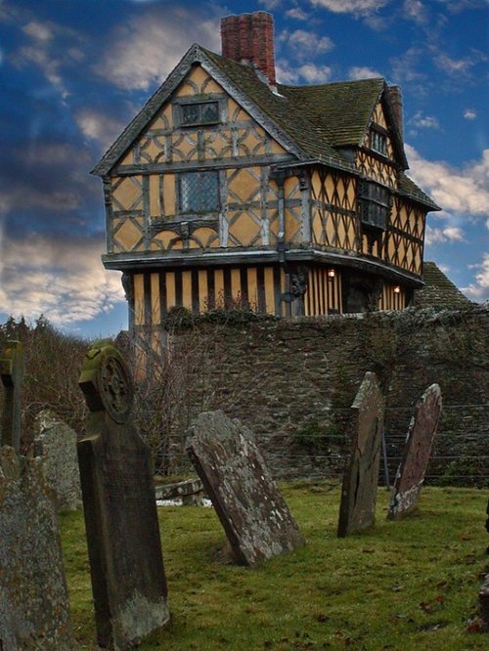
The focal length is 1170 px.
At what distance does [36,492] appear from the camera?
722cm

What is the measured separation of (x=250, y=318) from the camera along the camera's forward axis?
23.4m

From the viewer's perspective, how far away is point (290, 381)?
22734 mm

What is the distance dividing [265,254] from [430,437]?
45.0ft

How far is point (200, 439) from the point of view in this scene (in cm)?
1141

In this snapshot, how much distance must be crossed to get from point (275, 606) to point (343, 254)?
19.7 meters

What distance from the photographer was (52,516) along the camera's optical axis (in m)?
7.37

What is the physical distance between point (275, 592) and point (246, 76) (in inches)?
898

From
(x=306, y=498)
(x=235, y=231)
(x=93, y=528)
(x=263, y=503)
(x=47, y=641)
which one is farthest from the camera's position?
(x=235, y=231)

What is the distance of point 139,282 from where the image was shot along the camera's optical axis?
29156 millimetres

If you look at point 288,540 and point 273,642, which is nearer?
point 273,642

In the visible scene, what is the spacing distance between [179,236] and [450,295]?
41.7 ft

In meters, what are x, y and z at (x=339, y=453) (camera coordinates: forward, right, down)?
(21.69, 1.77, 2.37)

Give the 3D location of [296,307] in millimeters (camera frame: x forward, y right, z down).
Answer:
(27453, 1229, -425)

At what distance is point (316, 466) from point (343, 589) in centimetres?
1147

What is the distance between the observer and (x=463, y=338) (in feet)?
70.1

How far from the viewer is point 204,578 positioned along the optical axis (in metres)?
11.0

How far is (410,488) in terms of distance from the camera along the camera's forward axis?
14102 millimetres

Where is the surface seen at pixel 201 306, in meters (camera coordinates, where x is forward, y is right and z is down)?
(27.97, -1.02, -0.46)

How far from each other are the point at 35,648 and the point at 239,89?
22811mm

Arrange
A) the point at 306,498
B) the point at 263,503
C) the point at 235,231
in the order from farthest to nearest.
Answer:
1. the point at 235,231
2. the point at 306,498
3. the point at 263,503

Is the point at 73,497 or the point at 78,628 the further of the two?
the point at 73,497

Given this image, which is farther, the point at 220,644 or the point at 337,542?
the point at 337,542
